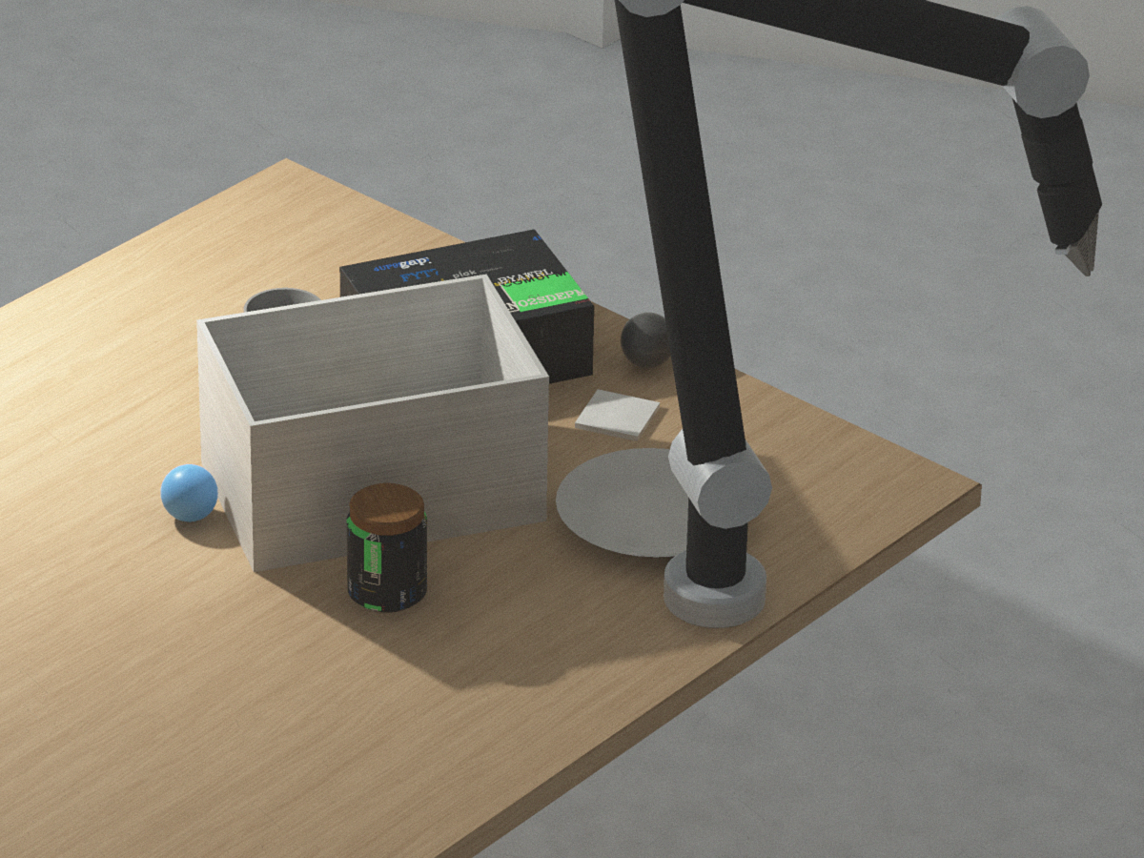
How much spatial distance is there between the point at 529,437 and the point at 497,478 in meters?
0.053

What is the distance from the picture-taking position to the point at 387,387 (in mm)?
4584

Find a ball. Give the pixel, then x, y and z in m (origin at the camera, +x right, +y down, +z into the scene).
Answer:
(189,493), at (-0.375, 0.063, 4.443)

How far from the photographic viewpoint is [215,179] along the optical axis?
6665mm

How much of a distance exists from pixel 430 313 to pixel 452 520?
0.754 feet

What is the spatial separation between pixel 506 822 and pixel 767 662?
1.602m

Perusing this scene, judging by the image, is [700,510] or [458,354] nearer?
[700,510]

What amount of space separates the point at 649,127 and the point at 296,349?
0.623 metres

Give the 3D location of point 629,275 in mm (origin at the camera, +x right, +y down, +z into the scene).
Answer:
(82, -218, 6458)

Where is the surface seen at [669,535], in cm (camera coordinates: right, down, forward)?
(9.6, 10.5, 446.8)

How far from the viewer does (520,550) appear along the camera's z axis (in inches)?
175.12

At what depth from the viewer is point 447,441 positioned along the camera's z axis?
173.26 inches

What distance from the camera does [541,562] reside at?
4.431 m

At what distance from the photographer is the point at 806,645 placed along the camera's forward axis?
571.3 centimetres

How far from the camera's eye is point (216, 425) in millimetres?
4464

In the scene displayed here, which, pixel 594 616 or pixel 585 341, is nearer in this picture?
pixel 594 616

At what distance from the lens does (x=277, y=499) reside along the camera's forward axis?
14.343 feet

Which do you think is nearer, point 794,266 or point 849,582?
point 849,582

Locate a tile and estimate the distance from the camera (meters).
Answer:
(617, 415), 4.643 meters
